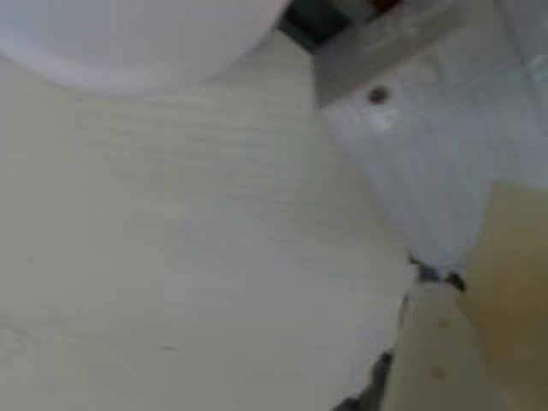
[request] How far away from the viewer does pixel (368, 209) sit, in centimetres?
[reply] Its depth is about 27.2 centimetres.
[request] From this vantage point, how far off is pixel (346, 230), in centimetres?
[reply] It's about 27.7 centimetres away.
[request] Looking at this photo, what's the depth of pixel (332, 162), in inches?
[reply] Maybe 10.3 inches.
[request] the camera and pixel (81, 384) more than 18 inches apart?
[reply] no
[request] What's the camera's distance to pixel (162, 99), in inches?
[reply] About 9.6 inches from the camera.
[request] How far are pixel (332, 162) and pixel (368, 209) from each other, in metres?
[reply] Around 0.031 metres.
